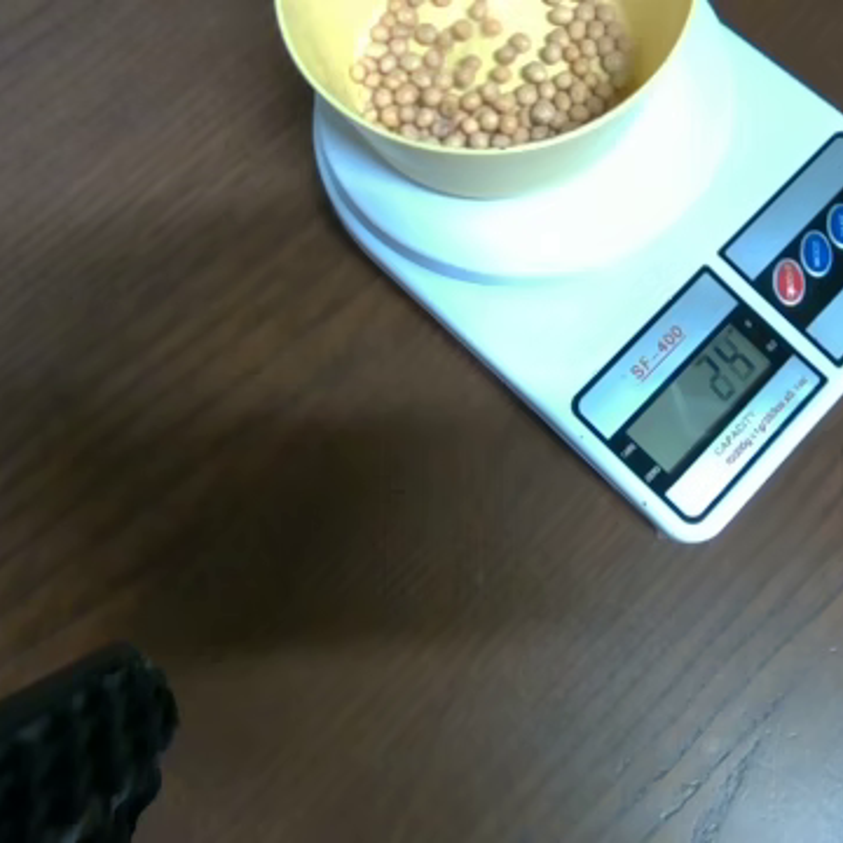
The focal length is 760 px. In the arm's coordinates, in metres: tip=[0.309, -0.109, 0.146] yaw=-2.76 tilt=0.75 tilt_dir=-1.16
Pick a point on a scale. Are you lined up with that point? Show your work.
Scale: at (710, 214)
Going straight down, the gripper lands at: (535, 668)
Offset right in the image ≈ 0.060 m
Offset up in the image ≈ 0.146 m
Image right, in the arm's axes = (cos(yaw), sin(yaw)) = (cos(-2.76), sin(-2.76)) = (-0.928, -0.372)
Image up, in the arm's axes = (-sin(yaw), cos(yaw)) = (0.372, -0.928)
Move = offset right × image right + offset up × image up = 0.060 × (-0.928, -0.372) + 0.146 × (0.372, -0.928) = (-0.001, -0.158) m
Target = tip + move = (0.309, -0.109) + (-0.001, -0.158) = (0.308, -0.267) m
Distance to move = √((-0.001)² + (-0.158)²) = 0.158 m
Lined up (within 0.02 m)? 0.158 ≥ 0.02, so no
